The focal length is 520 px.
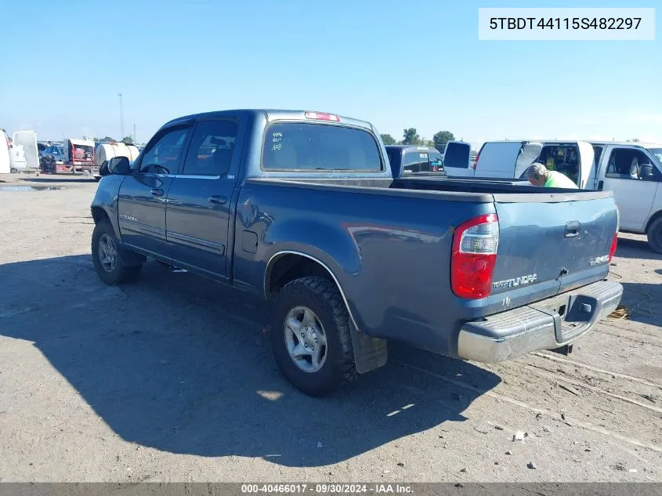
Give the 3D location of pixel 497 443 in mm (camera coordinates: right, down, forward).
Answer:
(1069, 1256, 3328)

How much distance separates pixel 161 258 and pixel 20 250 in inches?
184

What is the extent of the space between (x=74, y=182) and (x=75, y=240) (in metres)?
19.5

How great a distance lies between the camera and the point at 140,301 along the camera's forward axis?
19.6 feet

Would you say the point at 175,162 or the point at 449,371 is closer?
the point at 449,371

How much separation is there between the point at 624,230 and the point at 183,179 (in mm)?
9220

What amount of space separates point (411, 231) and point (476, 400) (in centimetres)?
164

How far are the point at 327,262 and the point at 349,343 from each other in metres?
0.58

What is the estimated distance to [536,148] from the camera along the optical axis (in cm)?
1159

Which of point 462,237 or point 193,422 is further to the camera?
point 193,422

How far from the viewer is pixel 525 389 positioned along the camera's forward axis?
4078mm

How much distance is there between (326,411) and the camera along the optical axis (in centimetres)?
365

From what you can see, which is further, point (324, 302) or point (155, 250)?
point (155, 250)

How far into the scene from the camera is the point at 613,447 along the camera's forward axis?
331 centimetres

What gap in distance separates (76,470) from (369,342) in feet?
6.32

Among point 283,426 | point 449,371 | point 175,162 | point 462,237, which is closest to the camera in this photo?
point 462,237

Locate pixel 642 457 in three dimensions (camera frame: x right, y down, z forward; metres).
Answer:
(1.92, 1.29, 3.20)

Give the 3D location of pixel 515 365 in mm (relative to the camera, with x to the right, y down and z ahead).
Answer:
(1601, 1022, 4496)

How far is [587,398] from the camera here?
394 cm

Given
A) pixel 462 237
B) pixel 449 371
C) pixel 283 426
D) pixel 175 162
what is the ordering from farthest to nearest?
pixel 175 162 > pixel 449 371 > pixel 283 426 > pixel 462 237

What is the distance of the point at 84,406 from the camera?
144 inches

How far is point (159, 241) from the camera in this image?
5445mm

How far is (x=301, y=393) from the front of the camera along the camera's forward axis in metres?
3.88
